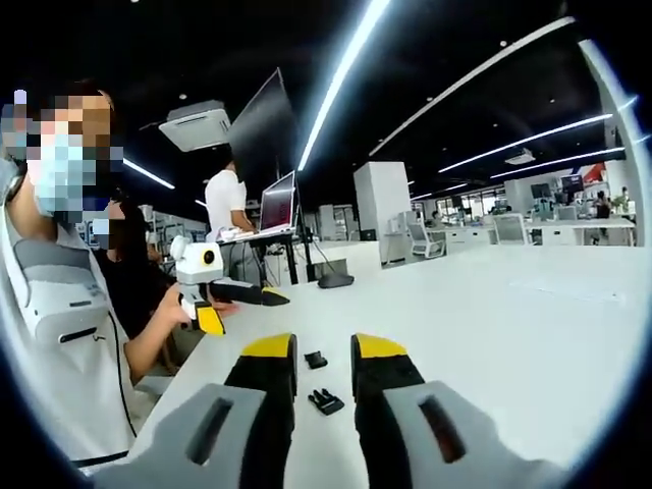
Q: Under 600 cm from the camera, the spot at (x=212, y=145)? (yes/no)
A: yes
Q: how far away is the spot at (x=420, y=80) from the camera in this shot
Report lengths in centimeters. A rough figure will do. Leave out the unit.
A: 212
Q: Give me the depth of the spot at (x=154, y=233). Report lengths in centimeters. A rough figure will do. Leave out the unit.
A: 407
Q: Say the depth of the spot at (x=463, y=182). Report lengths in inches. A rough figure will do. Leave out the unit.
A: 191
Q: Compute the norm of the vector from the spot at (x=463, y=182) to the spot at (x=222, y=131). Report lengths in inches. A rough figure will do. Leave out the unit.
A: 226
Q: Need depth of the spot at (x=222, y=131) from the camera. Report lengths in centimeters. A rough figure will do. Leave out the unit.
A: 246
